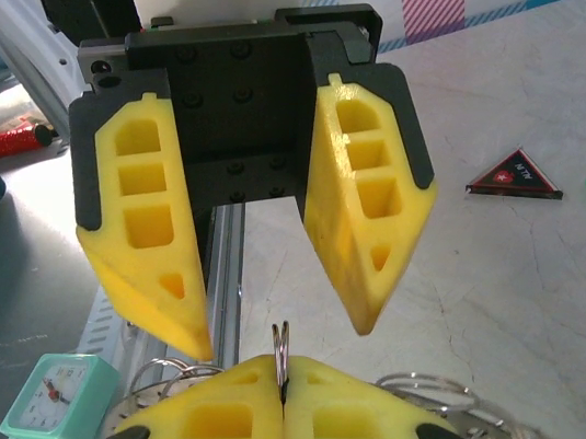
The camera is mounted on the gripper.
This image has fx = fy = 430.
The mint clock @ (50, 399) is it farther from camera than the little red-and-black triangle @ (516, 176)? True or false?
False
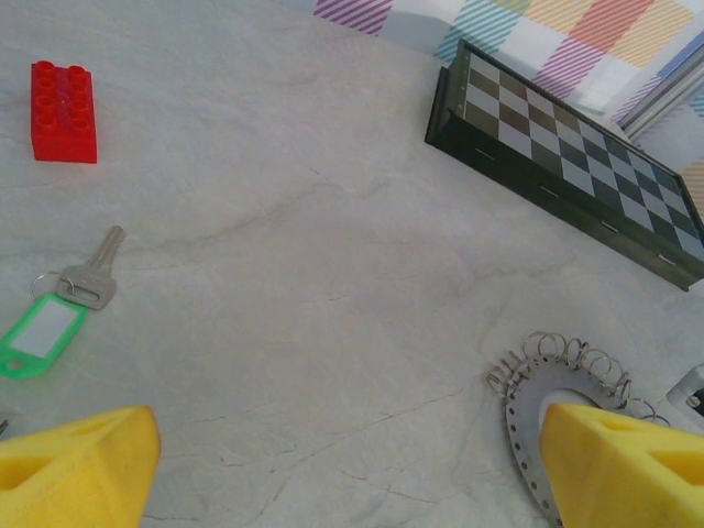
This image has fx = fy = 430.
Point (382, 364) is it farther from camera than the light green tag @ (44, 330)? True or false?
True
